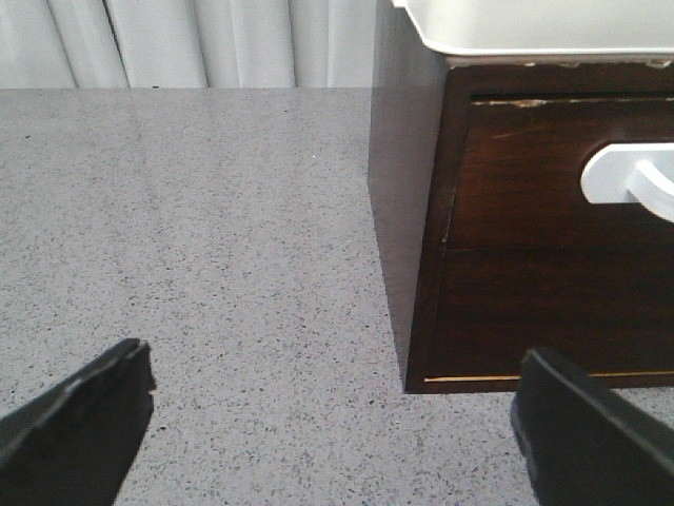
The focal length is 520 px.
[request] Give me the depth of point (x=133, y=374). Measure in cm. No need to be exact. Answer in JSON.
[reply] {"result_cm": 9}
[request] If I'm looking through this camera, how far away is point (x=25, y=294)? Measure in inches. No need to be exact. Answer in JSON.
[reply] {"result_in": 16}
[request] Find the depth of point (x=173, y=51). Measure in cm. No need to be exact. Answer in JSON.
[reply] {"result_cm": 68}
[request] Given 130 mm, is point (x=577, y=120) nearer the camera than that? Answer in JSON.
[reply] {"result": false}
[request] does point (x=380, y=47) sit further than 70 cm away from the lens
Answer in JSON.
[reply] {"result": false}
